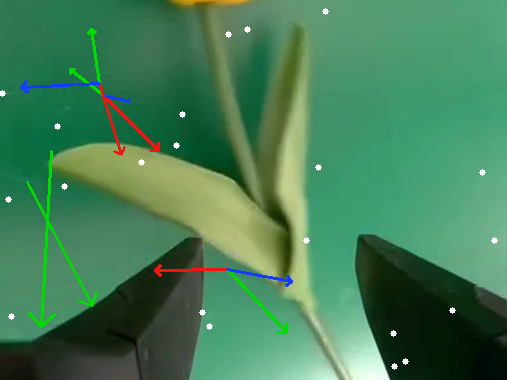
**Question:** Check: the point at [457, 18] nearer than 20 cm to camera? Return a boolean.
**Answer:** true

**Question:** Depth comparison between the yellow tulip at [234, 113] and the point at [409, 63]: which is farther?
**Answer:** Of the pair the yellow tulip at [234, 113] and the point at [409, 63], the one farther out is the point at [409, 63].

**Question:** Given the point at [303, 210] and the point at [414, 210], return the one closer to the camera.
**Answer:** In the depth comparison of the point at [303, 210] and the point at [414, 210], the closer one is the point at [303, 210].

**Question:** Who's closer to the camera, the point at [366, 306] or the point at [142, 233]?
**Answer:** Weighing the point at [366, 306] against the point at [142, 233] for camera distance, the nearer is the point at [366, 306].

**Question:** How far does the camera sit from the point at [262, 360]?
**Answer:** From the lens, the point at [262, 360] is about 17.5 cm away.

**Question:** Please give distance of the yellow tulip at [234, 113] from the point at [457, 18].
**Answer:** Measured in 3D, the distance from the yellow tulip at [234, 113] to the point at [457, 18] is 8.9 cm.

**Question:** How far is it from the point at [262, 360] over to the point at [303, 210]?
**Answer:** The vector from the point at [262, 360] to the point at [303, 210] has a length of 7.1 cm.

